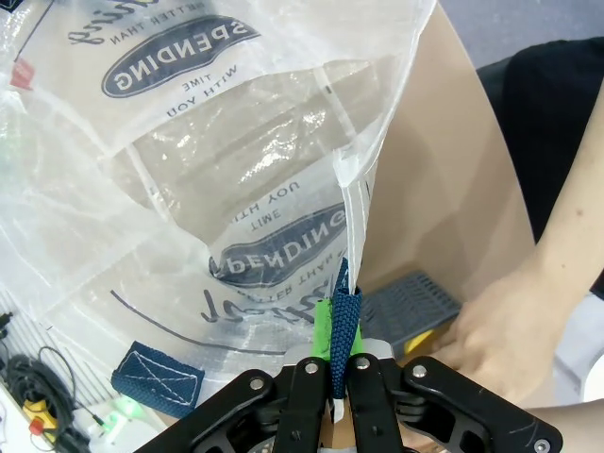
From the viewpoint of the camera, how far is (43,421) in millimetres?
495

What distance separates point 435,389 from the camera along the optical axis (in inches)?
3.27

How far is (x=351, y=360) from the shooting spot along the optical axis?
4.09 inches

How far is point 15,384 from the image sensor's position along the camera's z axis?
19.61 inches

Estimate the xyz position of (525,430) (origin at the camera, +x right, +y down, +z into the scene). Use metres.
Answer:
(0.056, 0.047, 0.060)

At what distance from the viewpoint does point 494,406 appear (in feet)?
0.233

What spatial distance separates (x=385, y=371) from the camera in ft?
0.324

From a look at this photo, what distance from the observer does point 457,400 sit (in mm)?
77

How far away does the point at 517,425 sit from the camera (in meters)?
0.063

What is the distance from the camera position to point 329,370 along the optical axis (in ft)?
0.332
